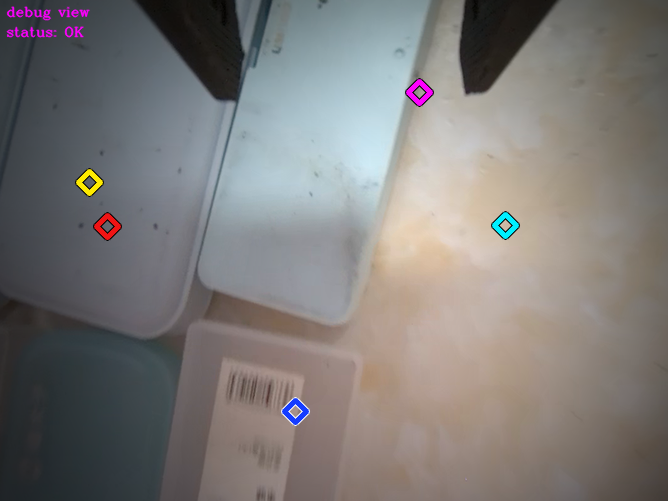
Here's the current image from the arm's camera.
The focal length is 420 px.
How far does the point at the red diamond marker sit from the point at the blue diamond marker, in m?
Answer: 0.101 metres or so.
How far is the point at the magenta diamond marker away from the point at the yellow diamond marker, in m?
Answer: It's about 0.139 metres.
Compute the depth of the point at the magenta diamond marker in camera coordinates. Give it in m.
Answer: That's 0.185 metres.
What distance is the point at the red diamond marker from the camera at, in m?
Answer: Looks like 0.172 metres.
